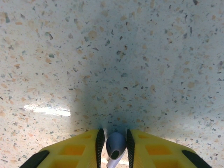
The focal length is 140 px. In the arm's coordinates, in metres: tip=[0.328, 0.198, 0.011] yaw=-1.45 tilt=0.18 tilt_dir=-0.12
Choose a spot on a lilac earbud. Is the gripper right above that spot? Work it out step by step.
Lilac earbud: at (116, 144)
Spot straight below the gripper: (114, 136)
Offset right in the image ≈ 0.001 m
Offset up in the image ≈ 0.002 m
Image right, in the arm's axes = (cos(yaw), sin(yaw)) = (cos(-1.45), sin(-1.45)) = (0.121, -0.993)
Image up, in the arm's axes = (-sin(yaw), cos(yaw)) = (0.993, 0.121)
Move = offset right × image right + offset up × image up = 0.001 × (0.121, -0.993) + 0.002 × (0.993, 0.121) = (0.002, -0.001) m
New position = tip + move = (0.328, 0.198) + (0.002, -0.001) = (0.330, 0.197) m
Distance to move = √(0.002² + (-0.001)²) = 0.002 m
Lined up (within 0.02 m)? 0.002 < 0.02, so yes
